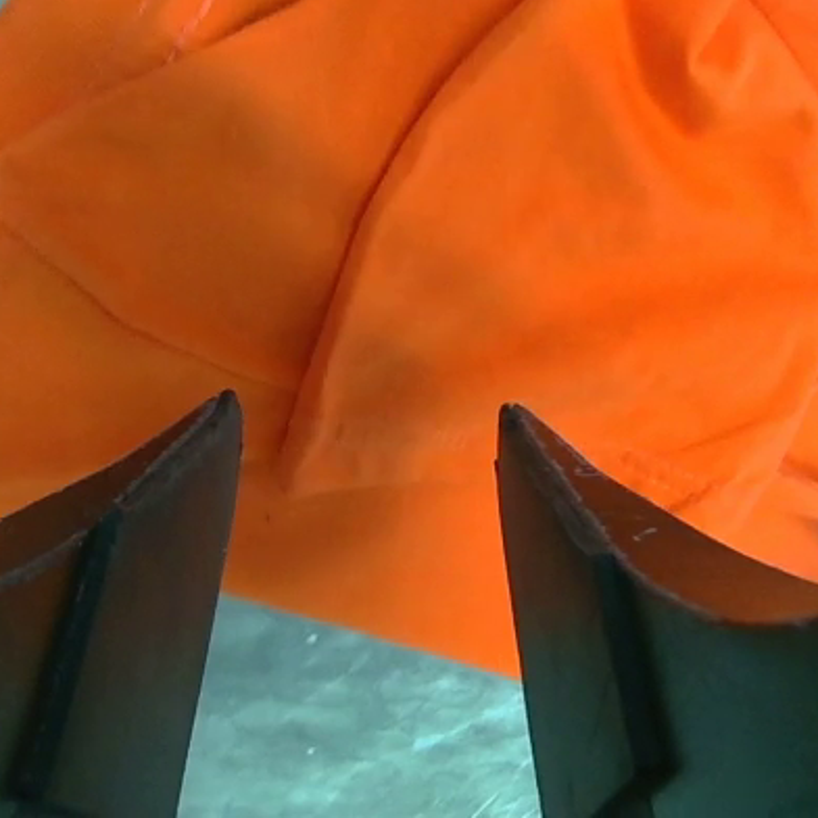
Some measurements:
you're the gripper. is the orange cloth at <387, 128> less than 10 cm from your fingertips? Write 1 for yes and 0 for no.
1
